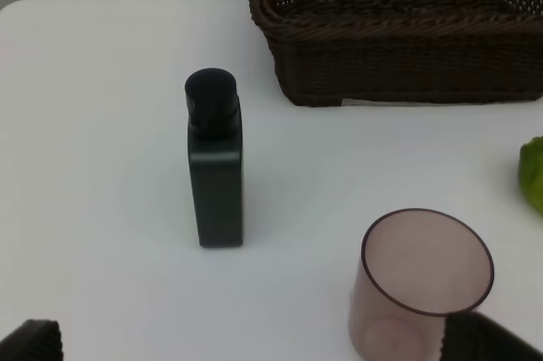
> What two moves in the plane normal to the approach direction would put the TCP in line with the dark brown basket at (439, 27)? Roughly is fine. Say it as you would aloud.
Right: fifteen centimetres, up: one centimetre
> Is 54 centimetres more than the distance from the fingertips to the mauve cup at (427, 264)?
Yes
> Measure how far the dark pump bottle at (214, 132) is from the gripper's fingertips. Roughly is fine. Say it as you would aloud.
Twenty-four centimetres
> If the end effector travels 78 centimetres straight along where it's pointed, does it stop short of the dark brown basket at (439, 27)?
No
